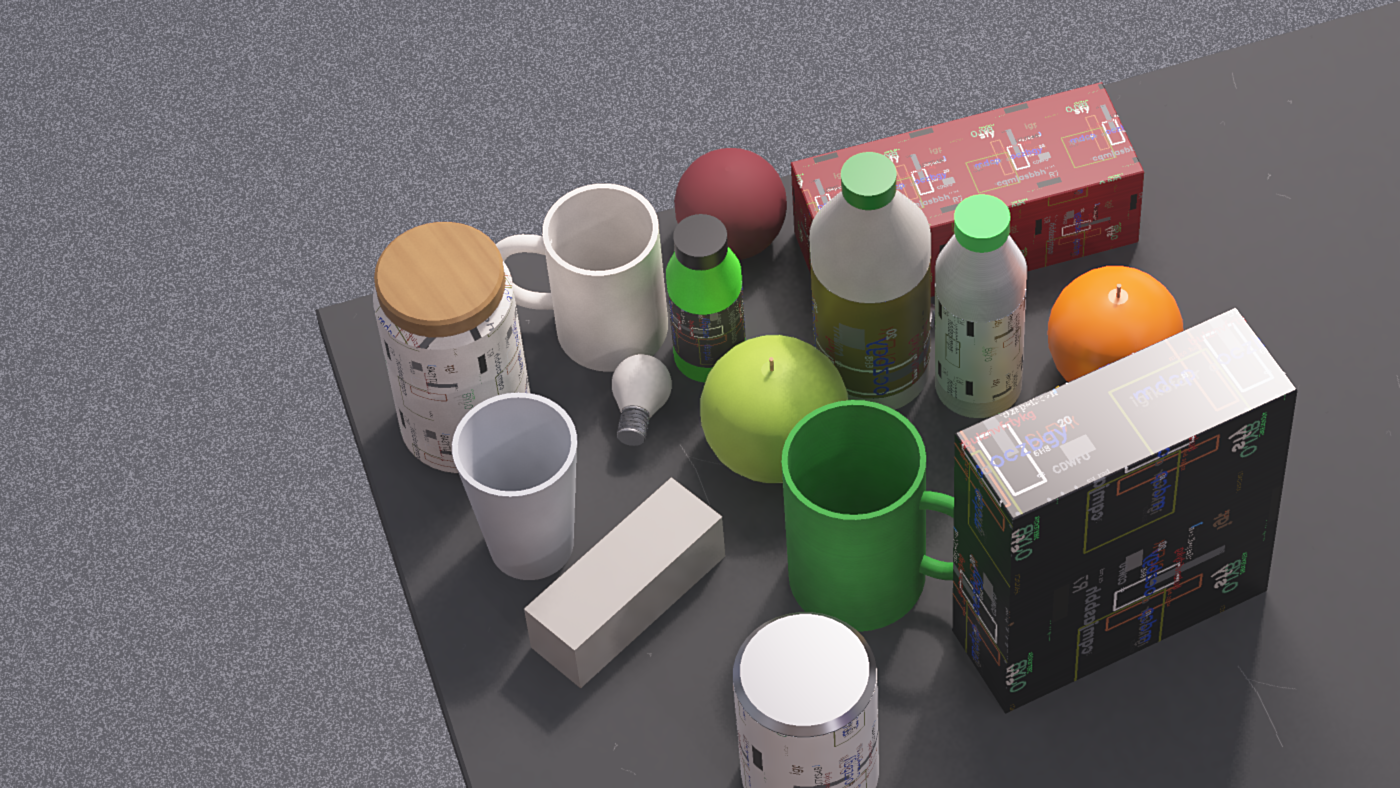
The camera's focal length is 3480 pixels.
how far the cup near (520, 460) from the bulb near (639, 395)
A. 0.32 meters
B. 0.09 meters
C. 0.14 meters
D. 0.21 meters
B
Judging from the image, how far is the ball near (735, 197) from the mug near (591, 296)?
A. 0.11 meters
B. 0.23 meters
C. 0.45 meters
A
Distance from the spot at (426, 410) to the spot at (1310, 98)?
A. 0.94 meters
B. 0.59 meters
B
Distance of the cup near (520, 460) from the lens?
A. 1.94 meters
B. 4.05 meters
A
